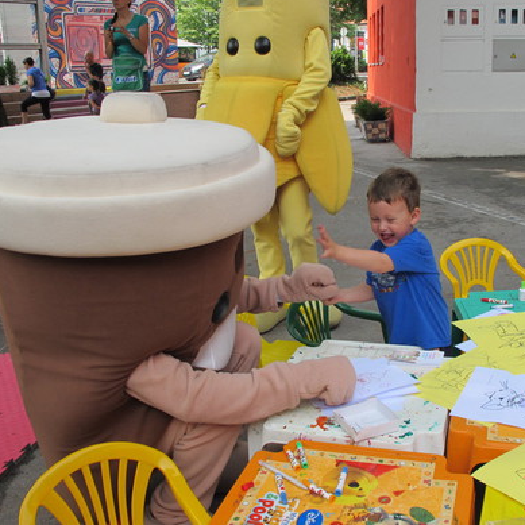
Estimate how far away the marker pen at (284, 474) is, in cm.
147.1
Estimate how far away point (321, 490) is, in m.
1.396
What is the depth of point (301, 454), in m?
1.532
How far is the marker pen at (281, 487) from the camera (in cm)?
142.6
